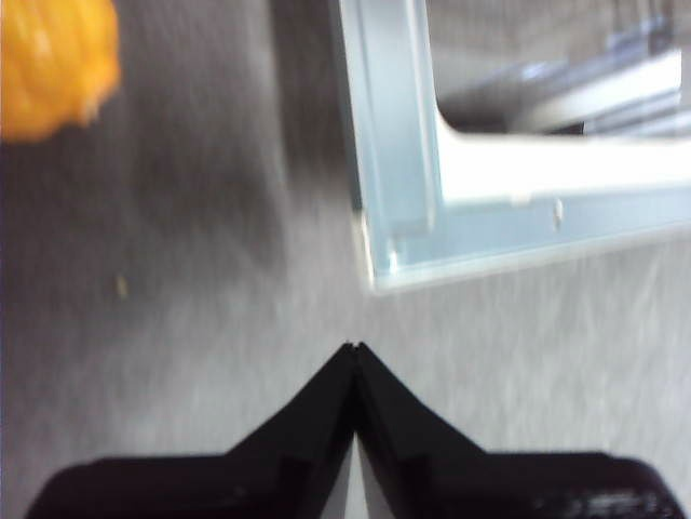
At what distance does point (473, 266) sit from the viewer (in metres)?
0.15

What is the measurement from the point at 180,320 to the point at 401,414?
8.9cm

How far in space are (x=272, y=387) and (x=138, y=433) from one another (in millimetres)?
44

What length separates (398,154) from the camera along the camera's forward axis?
0.441ft

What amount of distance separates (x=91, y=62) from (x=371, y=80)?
0.218ft

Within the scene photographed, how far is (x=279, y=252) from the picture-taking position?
0.17 metres

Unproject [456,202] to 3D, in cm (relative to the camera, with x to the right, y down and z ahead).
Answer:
(3.1, -1.7, 14.7)

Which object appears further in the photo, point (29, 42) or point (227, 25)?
point (227, 25)

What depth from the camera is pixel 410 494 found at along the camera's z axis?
6.3cm

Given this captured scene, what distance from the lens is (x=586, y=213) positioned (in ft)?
0.59

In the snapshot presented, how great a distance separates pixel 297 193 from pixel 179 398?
0.08m

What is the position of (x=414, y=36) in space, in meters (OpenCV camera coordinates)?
(0.017, -0.063, 0.139)

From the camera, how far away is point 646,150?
204 millimetres

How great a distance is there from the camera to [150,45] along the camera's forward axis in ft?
0.48

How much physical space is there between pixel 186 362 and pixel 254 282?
0.03 meters

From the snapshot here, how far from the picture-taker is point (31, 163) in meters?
0.13

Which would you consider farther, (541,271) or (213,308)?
(541,271)

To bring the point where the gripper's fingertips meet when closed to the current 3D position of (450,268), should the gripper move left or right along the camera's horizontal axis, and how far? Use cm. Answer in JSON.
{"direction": "right", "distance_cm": 2.7}

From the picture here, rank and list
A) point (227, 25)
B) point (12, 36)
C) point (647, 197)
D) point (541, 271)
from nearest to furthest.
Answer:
point (12, 36)
point (227, 25)
point (647, 197)
point (541, 271)

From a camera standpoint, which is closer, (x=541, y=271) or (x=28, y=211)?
(x=28, y=211)

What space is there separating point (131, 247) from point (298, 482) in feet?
0.34

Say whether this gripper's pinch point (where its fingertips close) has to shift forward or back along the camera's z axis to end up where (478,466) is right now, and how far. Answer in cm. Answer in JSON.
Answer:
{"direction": "back", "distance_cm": 6.8}

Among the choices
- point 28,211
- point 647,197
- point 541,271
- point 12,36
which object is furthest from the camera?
point 541,271

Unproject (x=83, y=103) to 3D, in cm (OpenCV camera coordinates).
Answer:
(-6.0, -3.5, 11.0)

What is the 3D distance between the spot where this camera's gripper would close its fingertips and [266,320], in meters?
0.06

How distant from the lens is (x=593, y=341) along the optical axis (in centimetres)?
28.3

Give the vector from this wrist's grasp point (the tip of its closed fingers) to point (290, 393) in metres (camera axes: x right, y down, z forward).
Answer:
(-0.023, 0.018, 0.053)
